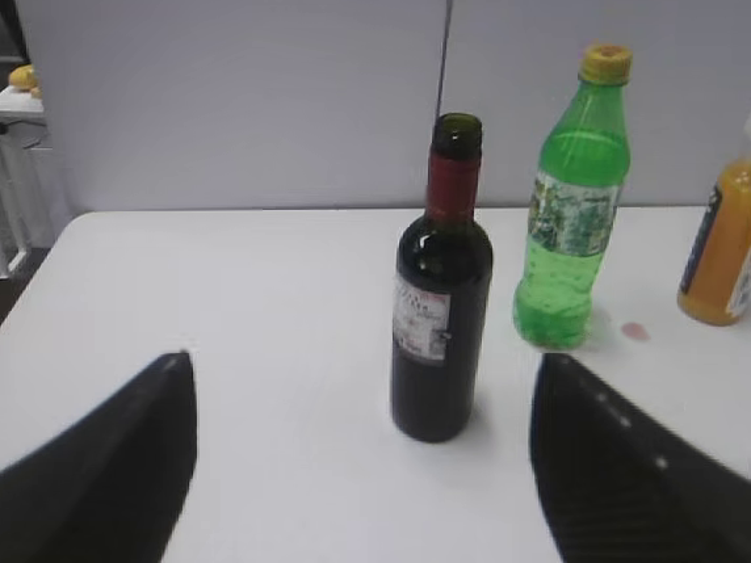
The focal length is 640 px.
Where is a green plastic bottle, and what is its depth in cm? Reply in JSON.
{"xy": [570, 204], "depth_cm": 45.4}
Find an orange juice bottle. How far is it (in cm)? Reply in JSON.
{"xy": [728, 242], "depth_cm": 52.7}
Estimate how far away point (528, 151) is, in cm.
70.8
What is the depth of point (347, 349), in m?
0.52
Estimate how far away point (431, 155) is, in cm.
36.3
